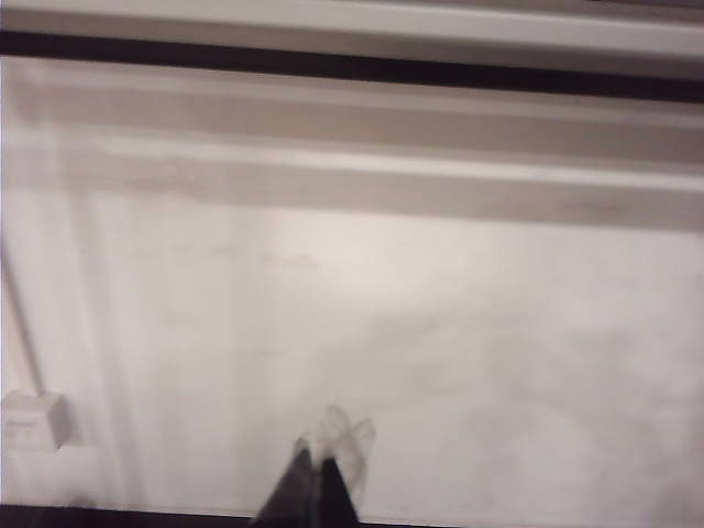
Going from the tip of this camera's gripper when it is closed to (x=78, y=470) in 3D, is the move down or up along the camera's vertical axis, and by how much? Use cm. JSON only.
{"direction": "down", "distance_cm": 19.5}

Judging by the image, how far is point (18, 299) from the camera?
1.510 ft

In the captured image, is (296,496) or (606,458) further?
(606,458)

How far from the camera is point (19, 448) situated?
548mm

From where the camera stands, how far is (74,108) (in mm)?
381

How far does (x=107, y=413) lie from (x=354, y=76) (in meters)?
0.440

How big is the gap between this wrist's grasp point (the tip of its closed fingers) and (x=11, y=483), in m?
0.666

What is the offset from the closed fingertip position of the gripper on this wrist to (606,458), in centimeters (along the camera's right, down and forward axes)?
(27.6, 17.2, 45.0)

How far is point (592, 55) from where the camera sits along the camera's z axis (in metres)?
0.277

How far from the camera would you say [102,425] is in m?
0.534

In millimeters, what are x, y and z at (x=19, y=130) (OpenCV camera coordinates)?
(-266, -105, 389)

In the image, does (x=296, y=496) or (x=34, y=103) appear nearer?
(x=296, y=496)

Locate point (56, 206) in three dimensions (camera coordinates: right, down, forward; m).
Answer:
(-0.252, -0.049, 0.415)

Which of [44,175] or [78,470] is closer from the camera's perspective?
[44,175]

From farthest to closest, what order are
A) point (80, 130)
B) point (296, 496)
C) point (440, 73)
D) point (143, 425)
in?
1. point (143, 425)
2. point (80, 130)
3. point (440, 73)
4. point (296, 496)

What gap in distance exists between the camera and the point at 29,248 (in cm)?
43.3

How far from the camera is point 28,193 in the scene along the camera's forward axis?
16.14 inches

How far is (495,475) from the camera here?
56.1 centimetres

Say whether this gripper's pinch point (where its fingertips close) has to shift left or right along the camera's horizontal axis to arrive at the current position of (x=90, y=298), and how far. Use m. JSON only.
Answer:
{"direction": "left", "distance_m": 0.237}

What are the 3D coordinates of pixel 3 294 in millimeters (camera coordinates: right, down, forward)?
(-323, 26, 453)

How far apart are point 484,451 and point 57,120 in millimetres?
507

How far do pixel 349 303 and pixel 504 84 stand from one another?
0.764 ft

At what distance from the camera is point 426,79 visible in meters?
0.293

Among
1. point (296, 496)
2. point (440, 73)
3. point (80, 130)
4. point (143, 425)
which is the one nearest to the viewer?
point (296, 496)

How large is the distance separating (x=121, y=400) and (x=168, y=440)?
6.8 cm

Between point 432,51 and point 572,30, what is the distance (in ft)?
0.243
